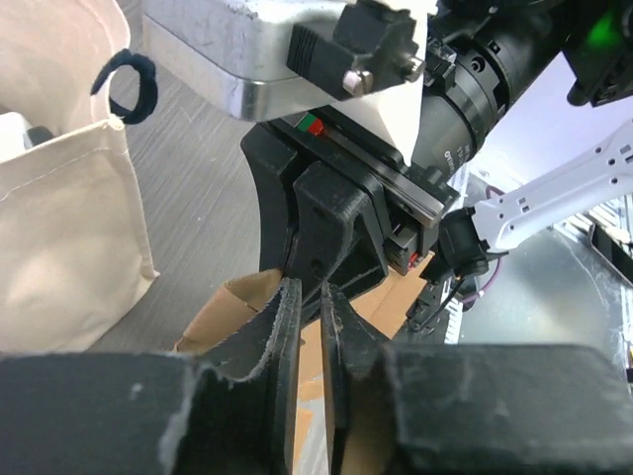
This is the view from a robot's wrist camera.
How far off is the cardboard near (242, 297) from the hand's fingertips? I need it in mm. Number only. 25
